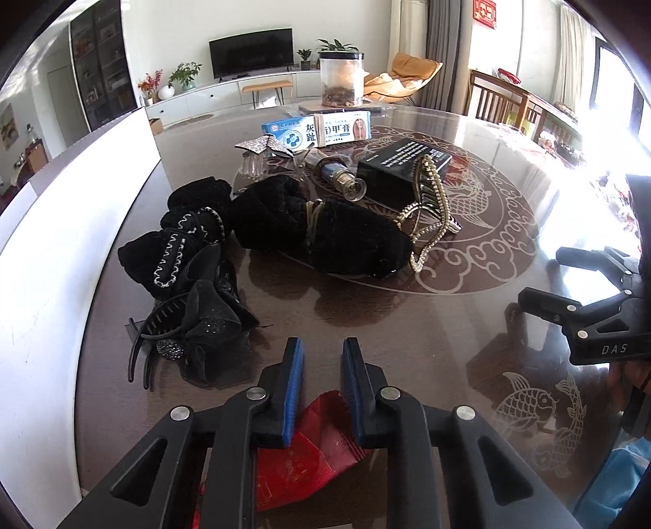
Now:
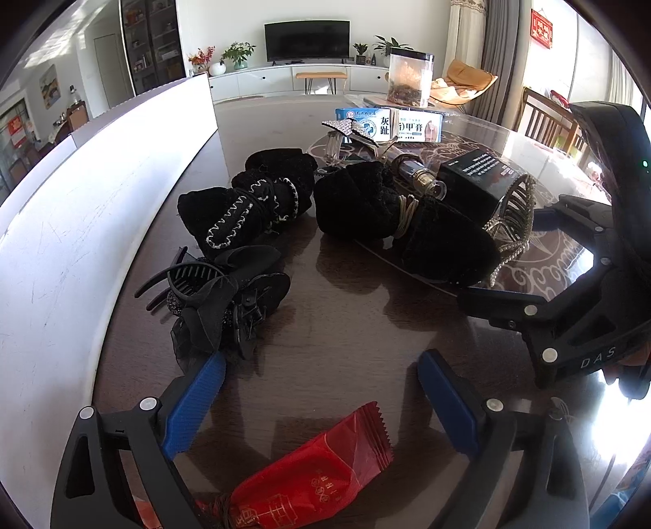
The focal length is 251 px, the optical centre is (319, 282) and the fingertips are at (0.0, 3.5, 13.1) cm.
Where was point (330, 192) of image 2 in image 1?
[240, 212]
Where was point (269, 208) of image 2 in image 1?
[200, 238]
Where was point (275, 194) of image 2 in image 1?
[201, 224]
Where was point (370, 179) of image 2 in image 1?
[272, 193]
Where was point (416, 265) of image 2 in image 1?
[323, 264]
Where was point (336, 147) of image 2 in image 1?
[256, 164]
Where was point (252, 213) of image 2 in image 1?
[187, 247]
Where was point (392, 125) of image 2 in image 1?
[317, 131]
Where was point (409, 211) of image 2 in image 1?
[315, 215]
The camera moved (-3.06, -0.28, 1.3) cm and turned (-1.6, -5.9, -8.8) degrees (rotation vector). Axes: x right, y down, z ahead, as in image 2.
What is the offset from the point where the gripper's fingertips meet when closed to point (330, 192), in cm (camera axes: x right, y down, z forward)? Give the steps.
Match in image 1: (240, 212)
Lens distortion: too large to triangulate
Estimated depth ≈ 12.8 cm
Right of the camera ≈ 0.6 cm
Down from the camera ≈ -4.8 cm
From the fingertips = (right, down, depth) - fingertips = (0.6, -4.8, 12.8) - (0.0, 3.5, 13.1) = (0.6, -8.3, -0.3) cm
Would the fingertips close on that exact spot? no
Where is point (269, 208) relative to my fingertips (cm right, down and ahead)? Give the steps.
Match in image 1: (200, 238)
Lens distortion: too large to triangulate
Estimated depth ≈ 13.9 cm
Right of the camera ≈ -2.9 cm
Down from the camera ≈ -4.3 cm
From the fingertips = (right, down, depth) - fingertips = (-2.9, -4.3, 13.9) - (0.0, 3.5, 13.1) = (-2.9, -7.8, 0.8) cm
Would the fingertips close on that exact spot? no
